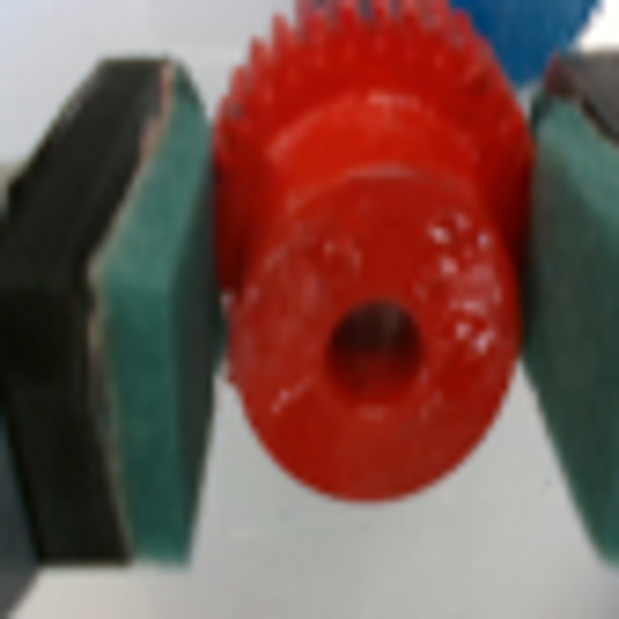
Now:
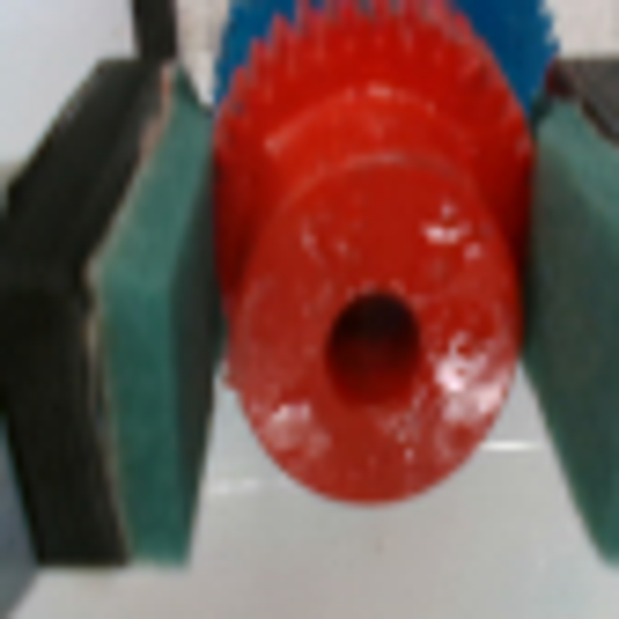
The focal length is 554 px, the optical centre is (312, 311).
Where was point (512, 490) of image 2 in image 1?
[536, 495]
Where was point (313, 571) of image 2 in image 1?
[349, 585]
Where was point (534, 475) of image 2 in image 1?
[556, 480]
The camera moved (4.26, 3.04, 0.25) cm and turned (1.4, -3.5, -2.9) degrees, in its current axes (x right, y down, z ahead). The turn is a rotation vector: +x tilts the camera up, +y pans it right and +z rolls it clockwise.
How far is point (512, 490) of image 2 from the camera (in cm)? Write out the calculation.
In image 1: (536, 495)
Lens distortion: too large to triangulate
Depth ≈ 37.5 cm
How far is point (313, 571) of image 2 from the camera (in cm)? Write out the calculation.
In image 1: (349, 585)
Lens distortion: too large to triangulate
Depth ≈ 39.9 cm
